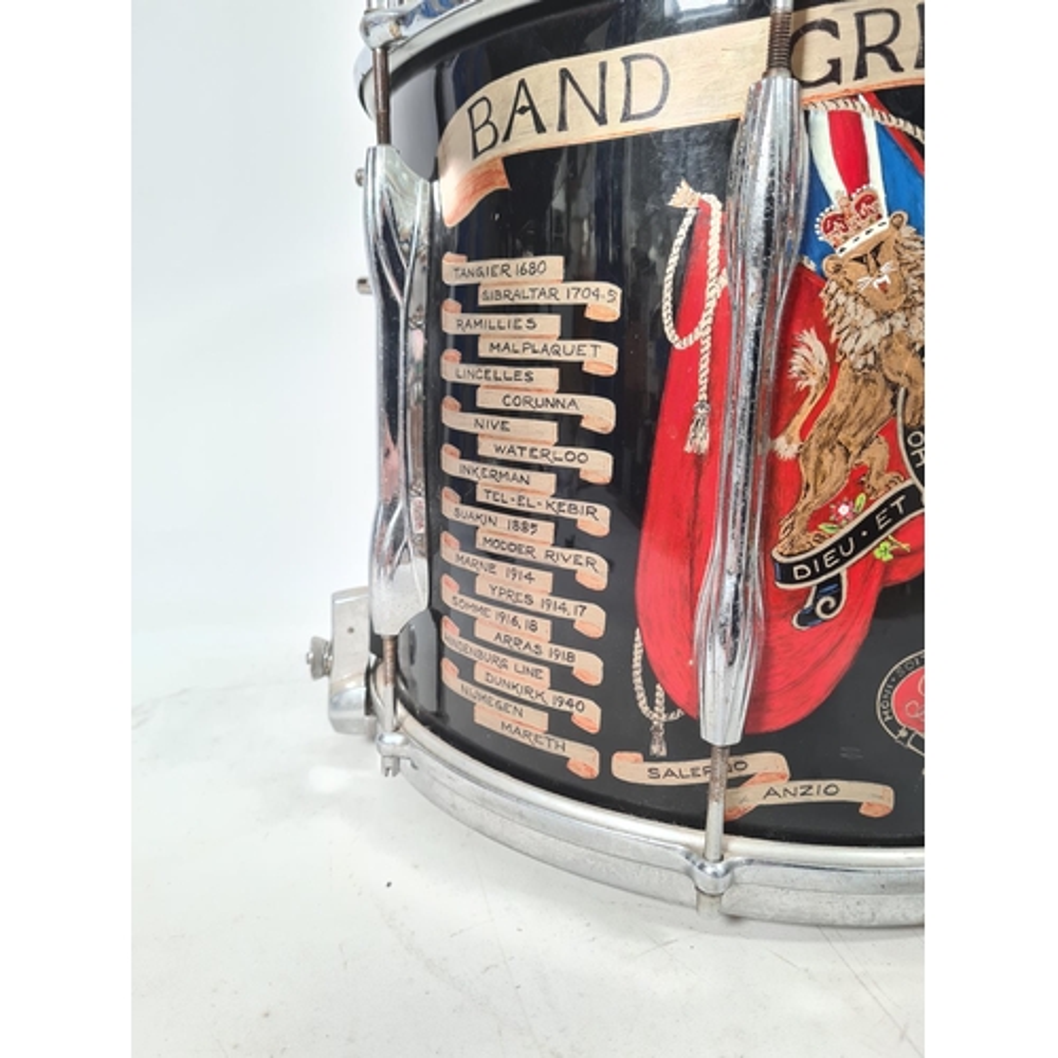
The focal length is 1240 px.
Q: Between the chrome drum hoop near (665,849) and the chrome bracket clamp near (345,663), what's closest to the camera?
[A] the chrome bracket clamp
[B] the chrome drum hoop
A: [B] the chrome drum hoop
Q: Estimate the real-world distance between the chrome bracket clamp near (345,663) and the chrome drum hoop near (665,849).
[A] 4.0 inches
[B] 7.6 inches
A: [B] 7.6 inches
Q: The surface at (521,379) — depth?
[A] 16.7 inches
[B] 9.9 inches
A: [A] 16.7 inches
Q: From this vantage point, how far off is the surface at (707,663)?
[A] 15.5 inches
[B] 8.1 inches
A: [A] 15.5 inches
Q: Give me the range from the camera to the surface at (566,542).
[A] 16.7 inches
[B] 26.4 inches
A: [A] 16.7 inches
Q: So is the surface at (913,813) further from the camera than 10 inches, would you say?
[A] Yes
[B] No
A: [A] Yes
